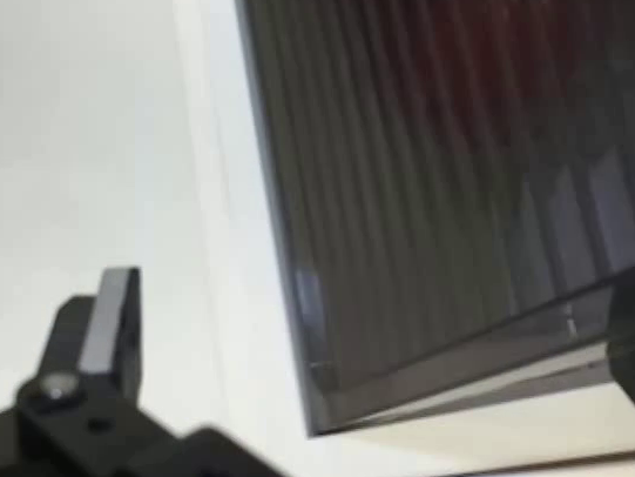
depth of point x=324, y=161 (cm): 27.4
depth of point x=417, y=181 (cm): 25.2
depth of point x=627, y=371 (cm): 16.6
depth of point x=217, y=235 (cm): 29.8
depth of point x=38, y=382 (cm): 11.3
